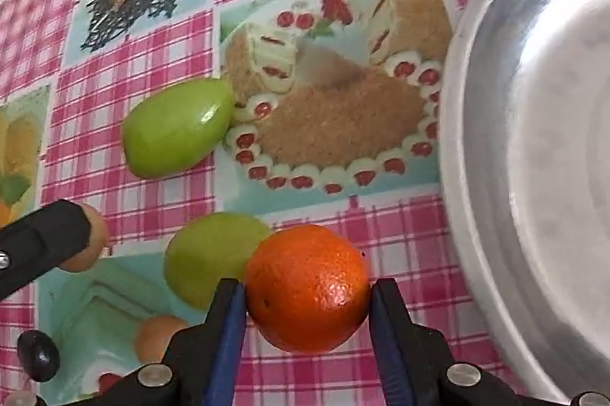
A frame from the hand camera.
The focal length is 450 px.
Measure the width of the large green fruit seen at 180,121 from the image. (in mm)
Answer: 36 mm.
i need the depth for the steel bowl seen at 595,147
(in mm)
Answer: 150 mm.
